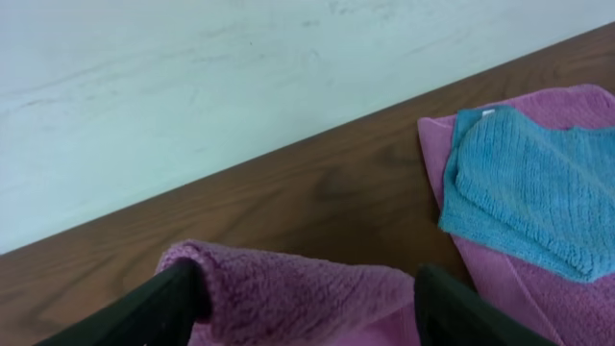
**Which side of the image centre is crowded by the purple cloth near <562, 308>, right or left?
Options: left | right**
right

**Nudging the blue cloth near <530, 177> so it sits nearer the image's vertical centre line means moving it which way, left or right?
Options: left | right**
left

